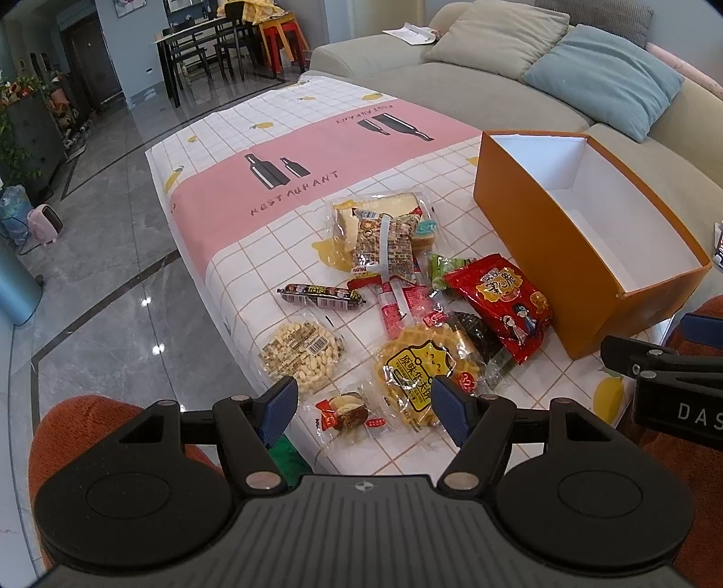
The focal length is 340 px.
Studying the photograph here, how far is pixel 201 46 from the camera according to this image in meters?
2.685

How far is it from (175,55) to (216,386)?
3.833 meters

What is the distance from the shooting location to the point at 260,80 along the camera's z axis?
2530mm

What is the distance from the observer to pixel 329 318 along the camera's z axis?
37.0cm

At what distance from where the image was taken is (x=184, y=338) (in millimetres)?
856

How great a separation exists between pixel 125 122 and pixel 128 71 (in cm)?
128.6

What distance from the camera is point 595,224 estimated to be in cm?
43.3

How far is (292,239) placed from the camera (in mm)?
450

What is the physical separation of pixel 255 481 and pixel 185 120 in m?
2.935

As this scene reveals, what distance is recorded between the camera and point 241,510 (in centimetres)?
5.1

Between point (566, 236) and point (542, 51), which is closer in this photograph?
point (566, 236)

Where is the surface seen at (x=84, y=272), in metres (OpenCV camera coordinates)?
(-1.203, -0.129, 1.086)

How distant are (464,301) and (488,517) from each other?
0.337 meters

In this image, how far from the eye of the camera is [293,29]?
2.065 m

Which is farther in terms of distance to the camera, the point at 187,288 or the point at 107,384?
the point at 187,288

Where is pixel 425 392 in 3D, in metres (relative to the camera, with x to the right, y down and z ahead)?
(0.052, 0.075, 0.274)

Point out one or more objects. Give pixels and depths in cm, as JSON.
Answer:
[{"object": "worktop", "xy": [216, 235], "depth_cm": 47.7}, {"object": "yellow waffle pack", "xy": [418, 368], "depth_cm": 28.4}, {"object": "toast bag", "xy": [401, 204], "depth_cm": 43.7}, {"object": "small wrapped cake", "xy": [345, 412], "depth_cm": 27.4}]

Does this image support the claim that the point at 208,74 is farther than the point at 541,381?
Yes
